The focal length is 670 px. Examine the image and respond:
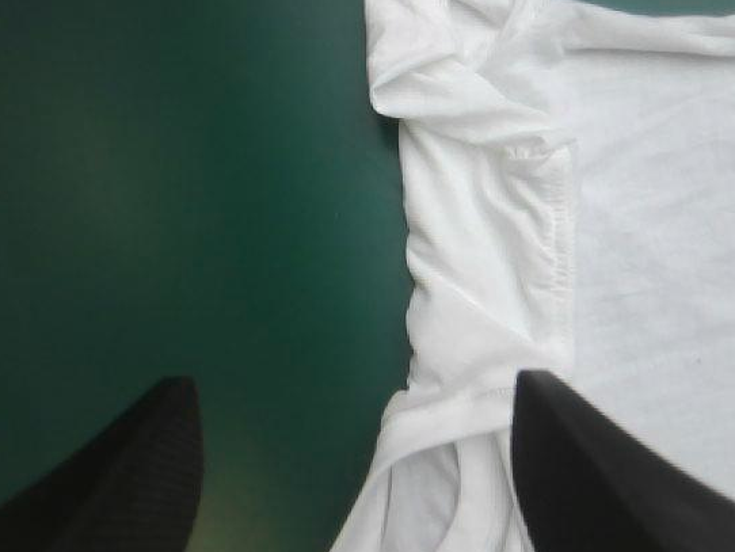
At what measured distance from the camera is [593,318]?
319mm

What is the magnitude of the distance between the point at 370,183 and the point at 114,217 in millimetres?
151

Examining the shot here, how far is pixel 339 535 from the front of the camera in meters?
0.329

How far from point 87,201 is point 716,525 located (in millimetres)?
382

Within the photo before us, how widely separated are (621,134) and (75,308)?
0.313 meters

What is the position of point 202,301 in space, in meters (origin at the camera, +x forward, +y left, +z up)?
(0.373, 0.092, -0.014)

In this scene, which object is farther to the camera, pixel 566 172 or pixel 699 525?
pixel 566 172

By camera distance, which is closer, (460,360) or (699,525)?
(699,525)

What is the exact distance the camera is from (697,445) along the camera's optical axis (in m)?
0.318

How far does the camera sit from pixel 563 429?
0.096 metres

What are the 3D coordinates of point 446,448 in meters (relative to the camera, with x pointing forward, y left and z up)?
(0.323, -0.037, -0.081)

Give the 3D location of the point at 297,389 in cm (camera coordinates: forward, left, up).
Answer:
(35.9, 3.7, -6.1)

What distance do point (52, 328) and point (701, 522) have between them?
0.377 m

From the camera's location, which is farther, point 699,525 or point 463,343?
point 463,343

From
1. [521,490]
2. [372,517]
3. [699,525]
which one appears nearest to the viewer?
[699,525]

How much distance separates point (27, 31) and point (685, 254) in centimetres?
40.1

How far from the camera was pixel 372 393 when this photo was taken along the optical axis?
1.159 feet

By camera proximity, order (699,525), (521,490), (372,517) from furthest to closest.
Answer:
(372,517)
(521,490)
(699,525)

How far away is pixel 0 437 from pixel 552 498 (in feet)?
1.201

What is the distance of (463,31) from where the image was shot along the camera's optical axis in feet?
1.212

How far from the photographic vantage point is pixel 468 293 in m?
0.347

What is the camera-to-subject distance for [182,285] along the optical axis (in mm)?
376

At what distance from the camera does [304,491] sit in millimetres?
352
